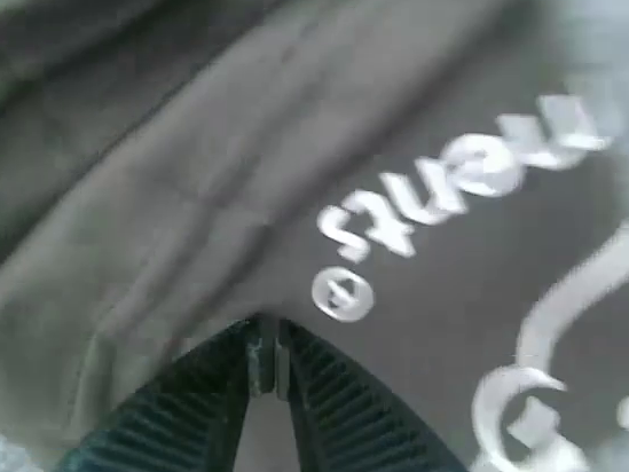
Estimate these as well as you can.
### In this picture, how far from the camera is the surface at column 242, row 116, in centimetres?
Approximately 12.2 cm

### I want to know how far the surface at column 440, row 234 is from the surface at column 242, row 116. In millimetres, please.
Approximately 56 mm

